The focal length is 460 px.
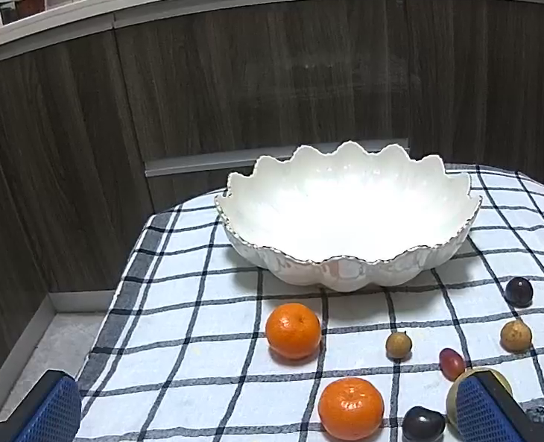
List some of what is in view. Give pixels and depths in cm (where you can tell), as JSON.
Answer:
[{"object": "dark plum-coloured round fruit", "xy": [519, 291], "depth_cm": 37.5}, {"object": "large round yellow-green fruit", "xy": [452, 411]}]

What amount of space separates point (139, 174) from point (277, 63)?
15.48 inches

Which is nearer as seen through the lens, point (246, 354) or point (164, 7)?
point (246, 354)

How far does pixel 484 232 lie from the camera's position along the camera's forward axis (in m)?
0.500

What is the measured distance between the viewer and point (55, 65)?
2.899 ft

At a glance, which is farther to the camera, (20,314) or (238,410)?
(20,314)

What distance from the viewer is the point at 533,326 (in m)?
0.352

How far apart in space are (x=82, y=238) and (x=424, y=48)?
0.915 m

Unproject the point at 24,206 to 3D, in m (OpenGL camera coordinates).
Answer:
(-0.632, 0.042, -1.053)

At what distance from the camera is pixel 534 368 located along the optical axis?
310 millimetres

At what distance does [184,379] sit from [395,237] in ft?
0.935

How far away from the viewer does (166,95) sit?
919mm

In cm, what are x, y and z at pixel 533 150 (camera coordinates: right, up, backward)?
(60.9, 16.9, -93.4)

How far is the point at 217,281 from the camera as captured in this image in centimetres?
47.2

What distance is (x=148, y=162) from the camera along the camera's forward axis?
3.255 feet

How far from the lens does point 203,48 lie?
0.869 m

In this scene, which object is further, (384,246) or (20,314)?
(20,314)

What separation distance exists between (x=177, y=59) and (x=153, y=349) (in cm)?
66.9
